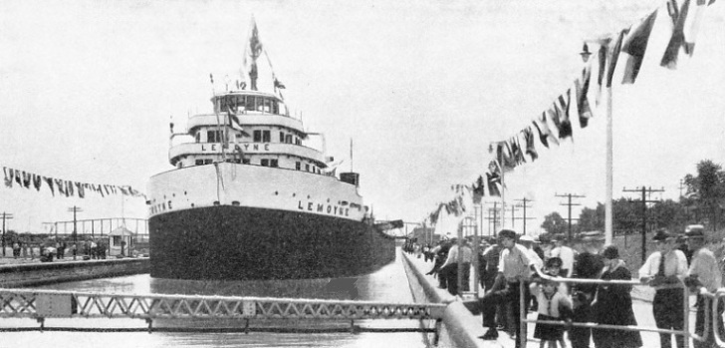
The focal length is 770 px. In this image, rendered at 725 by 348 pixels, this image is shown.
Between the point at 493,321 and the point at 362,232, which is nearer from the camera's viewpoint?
the point at 493,321

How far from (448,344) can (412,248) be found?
62414 millimetres

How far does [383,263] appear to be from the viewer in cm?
6331

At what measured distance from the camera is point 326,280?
102 ft

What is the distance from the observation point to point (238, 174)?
29422 mm

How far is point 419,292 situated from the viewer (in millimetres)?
23234

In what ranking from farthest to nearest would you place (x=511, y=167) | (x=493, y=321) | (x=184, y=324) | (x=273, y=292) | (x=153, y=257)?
(x=153, y=257) → (x=273, y=292) → (x=184, y=324) → (x=511, y=167) → (x=493, y=321)

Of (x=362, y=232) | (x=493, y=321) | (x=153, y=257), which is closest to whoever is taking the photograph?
(x=493, y=321)

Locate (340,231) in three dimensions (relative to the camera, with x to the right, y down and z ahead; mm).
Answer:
(-979, 2524, 33719)

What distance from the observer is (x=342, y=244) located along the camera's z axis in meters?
33.9

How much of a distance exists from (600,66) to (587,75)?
0.51 metres

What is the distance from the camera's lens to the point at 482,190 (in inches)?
717

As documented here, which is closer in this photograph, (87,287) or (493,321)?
(493,321)

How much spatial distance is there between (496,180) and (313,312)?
4.86m

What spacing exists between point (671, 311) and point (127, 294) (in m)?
12.1

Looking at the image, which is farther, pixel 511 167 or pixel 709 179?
pixel 709 179

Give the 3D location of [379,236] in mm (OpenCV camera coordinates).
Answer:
(1326, 4775, 58719)

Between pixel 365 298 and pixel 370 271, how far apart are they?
16.2 m

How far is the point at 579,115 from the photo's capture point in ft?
27.3

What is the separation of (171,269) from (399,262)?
1925 inches

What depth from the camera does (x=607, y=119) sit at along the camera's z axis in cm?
1191

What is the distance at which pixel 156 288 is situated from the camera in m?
29.8

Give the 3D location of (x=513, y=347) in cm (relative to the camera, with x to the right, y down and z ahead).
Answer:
(142, 163, 726)
